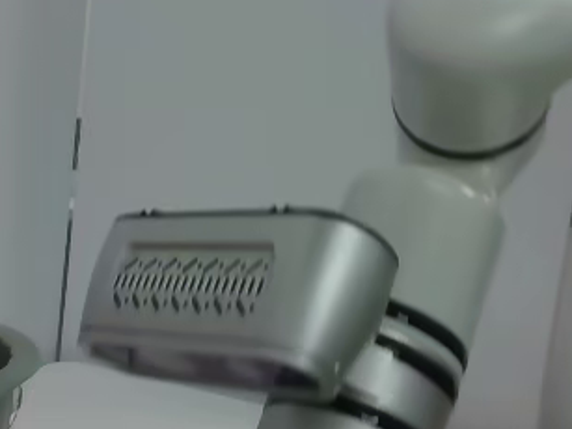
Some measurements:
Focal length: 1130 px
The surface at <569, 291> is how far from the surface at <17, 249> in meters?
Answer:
0.43
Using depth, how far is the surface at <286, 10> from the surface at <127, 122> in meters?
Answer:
0.16
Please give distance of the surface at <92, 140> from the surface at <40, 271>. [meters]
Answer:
0.12
